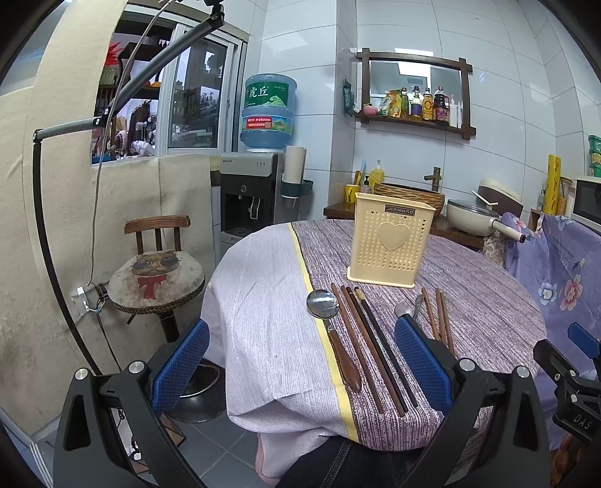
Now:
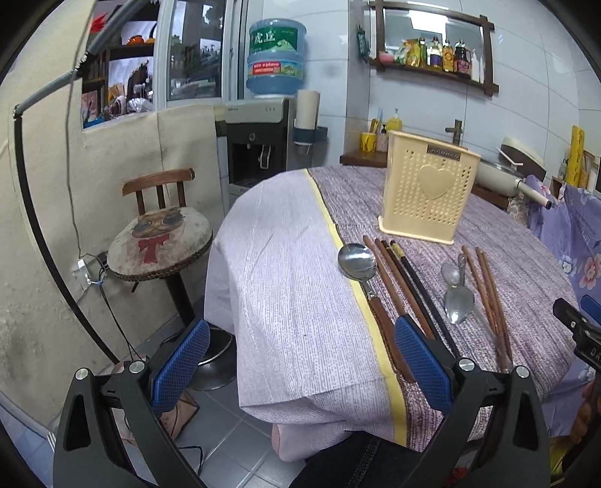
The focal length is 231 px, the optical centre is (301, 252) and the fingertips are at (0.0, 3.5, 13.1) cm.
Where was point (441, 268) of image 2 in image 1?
[395, 308]
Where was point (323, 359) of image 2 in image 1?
[288, 373]
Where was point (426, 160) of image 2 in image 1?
[384, 218]
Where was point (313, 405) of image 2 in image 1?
[284, 409]
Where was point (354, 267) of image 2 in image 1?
[319, 308]
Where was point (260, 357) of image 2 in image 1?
[244, 374]
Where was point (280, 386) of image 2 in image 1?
[258, 395]
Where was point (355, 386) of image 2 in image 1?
[311, 392]
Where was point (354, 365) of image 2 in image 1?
[312, 378]
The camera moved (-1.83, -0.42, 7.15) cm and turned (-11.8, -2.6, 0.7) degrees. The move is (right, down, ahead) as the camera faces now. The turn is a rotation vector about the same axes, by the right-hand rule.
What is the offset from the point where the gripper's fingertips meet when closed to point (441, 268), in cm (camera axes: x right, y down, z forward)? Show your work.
In image 1: (395, 308)
Lens distortion: too large to triangulate
Estimated depth ≈ 24.5 cm
Right of the camera ≈ 17.1 cm
Down from the camera ≈ 2.1 cm
From the fingertips = (right, down, depth) - fingertips = (17.1, 2.1, 24.5) - (0.0, 3.5, 13.1) = (17.1, -1.4, 11.4) cm
If I closed now, would that point be between the fingertips? no
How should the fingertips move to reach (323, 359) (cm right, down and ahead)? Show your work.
In image 1: (288, 373)
Lens distortion: too large to triangulate
Estimated depth ≈ 16.3 cm
Right of the camera ≈ 1.7 cm
Down from the camera ≈ 8.3 cm
From the fingertips = (right, down, depth) - fingertips = (1.7, 8.3, 16.3) - (0.0, 3.5, 13.1) = (1.7, 4.8, 3.2) cm
If I closed now, would that point be between the fingertips? no
